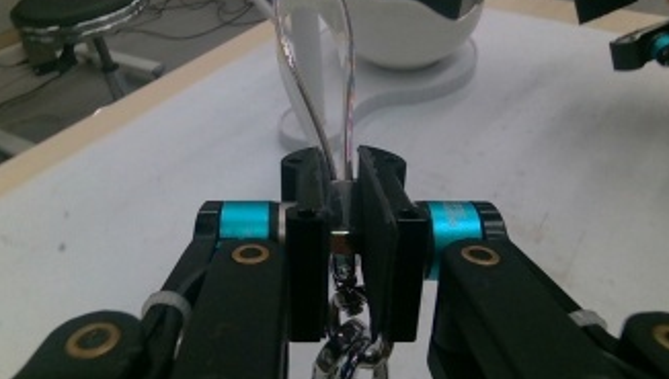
Need depth of the white bowl located at (x=419, y=29) from the camera.
36.0 cm from the camera.

Need depth of pixel (x=193, y=101) from the camera.
41.9 cm from the camera.

Need depth of pixel (x=152, y=44) from the camera.
196.3 cm from the camera.

Need depth of pixel (x=585, y=226) from the camera.
29.3 cm from the camera.

Need depth of pixel (x=140, y=275) from the camera.
27.2 cm from the camera.

Need depth of pixel (x=19, y=310) from the camera.
25.5 cm from the camera.

